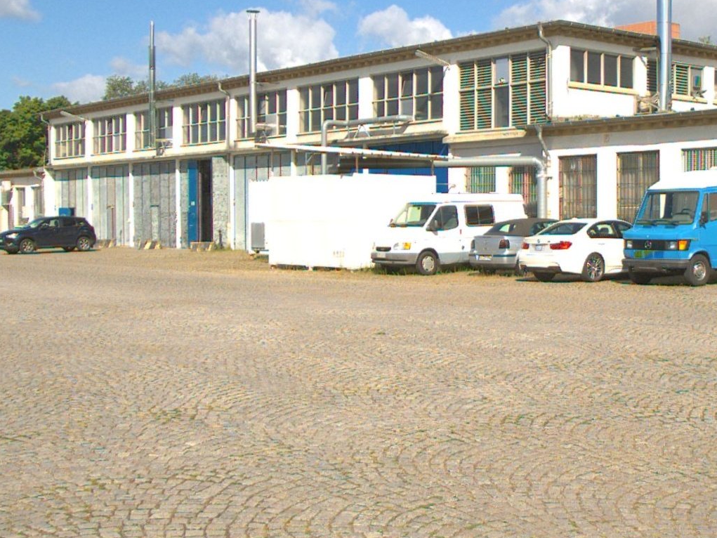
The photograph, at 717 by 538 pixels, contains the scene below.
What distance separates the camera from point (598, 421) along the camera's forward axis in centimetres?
901

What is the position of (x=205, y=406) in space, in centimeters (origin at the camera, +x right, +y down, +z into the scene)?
(-122, 106, 933)

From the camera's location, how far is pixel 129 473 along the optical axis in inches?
280

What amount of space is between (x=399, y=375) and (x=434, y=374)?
0.34 metres

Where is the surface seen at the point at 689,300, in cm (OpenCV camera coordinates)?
(583, 53, 1962)

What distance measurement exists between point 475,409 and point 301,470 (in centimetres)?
257

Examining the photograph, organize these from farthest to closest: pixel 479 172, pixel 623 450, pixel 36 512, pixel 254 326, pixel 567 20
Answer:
pixel 479 172
pixel 567 20
pixel 254 326
pixel 623 450
pixel 36 512

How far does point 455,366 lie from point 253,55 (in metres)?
38.7

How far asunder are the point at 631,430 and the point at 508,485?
1.94 meters

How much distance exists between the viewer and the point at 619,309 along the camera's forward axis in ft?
58.1

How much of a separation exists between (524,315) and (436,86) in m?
25.2

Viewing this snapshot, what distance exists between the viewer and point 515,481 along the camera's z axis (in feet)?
22.7

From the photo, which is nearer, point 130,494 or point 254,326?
point 130,494

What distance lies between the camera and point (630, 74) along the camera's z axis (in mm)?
37960

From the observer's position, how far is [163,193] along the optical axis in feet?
189

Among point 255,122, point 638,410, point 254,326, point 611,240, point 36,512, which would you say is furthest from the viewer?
point 255,122

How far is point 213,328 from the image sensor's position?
50.7 feet

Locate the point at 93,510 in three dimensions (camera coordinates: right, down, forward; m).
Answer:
(-1.41, 1.23, 6.27)

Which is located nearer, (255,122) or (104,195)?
(255,122)

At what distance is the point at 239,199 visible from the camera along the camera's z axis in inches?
2041

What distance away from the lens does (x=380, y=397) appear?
9.92m

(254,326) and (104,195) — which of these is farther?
(104,195)

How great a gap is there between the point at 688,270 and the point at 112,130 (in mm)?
43357
